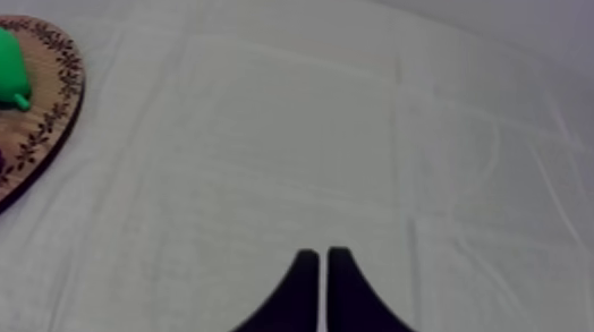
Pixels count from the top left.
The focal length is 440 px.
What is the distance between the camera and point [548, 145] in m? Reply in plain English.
Along the camera's viewing axis, point [548, 145] is 0.454 metres out.
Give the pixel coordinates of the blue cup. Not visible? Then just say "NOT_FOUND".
NOT_FOUND
